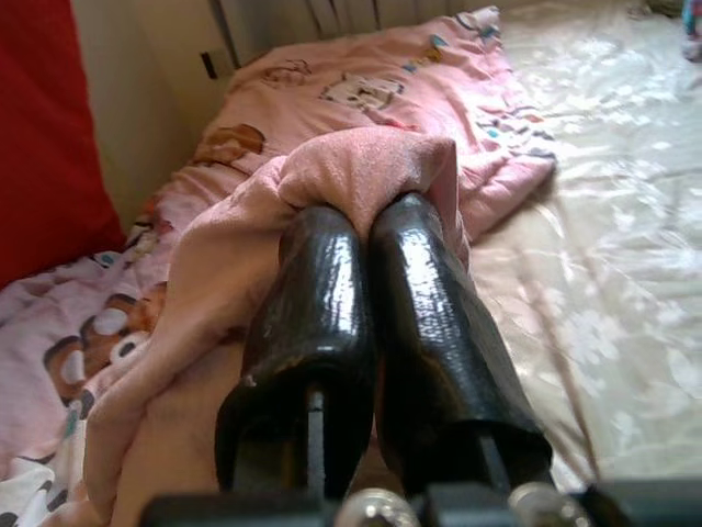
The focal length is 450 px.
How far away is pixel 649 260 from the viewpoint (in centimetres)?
50.7

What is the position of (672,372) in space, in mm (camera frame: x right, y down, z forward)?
(307, 106, 405)

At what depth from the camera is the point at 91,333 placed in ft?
1.828

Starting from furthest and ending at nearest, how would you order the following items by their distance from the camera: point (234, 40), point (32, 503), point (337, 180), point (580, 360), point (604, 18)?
point (234, 40) → point (604, 18) → point (580, 360) → point (32, 503) → point (337, 180)

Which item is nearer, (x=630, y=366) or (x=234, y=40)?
(x=630, y=366)

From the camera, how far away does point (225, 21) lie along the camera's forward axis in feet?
4.142

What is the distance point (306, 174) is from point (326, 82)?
1.028 meters

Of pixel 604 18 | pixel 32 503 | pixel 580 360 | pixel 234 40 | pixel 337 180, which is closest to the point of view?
pixel 337 180

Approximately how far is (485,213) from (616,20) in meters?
0.811

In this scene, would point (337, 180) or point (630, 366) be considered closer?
point (337, 180)

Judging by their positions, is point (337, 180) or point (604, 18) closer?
point (337, 180)

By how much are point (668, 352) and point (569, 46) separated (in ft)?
2.728

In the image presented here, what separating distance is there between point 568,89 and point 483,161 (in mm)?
381

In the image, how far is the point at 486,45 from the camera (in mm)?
1016

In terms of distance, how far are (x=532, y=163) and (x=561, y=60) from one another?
455mm

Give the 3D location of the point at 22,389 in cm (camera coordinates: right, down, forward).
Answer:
(-34.0, 13.6, 46.0)

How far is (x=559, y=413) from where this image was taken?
393 mm

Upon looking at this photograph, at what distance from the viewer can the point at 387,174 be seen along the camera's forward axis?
0.084 metres

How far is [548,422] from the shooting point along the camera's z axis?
1.278 ft

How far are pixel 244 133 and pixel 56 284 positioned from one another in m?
0.450

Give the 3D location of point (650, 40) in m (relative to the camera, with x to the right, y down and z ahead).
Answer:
(0.653, -0.468, 0.923)

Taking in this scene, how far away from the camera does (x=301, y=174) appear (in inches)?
3.64

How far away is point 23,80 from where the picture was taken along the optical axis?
54.5cm
